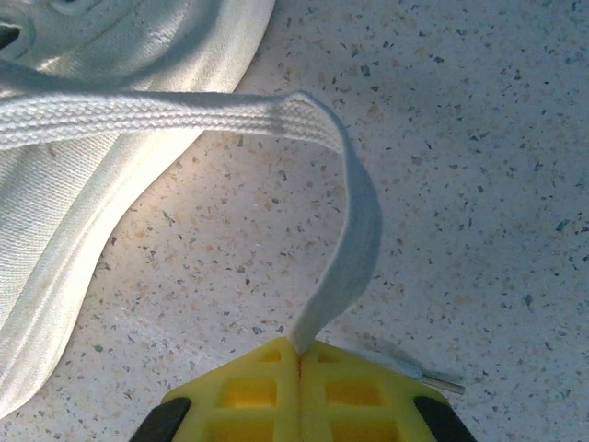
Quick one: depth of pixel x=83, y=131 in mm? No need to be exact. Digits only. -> 86
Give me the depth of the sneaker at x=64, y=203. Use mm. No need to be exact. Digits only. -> 114
